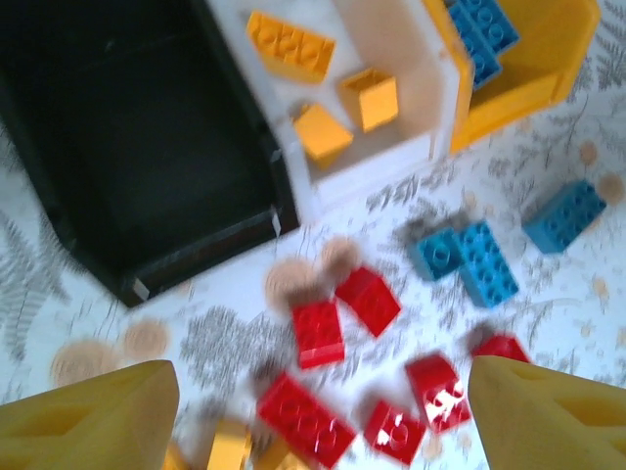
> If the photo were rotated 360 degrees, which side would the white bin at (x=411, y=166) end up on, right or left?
Right
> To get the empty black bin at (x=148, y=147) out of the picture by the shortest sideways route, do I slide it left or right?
Left
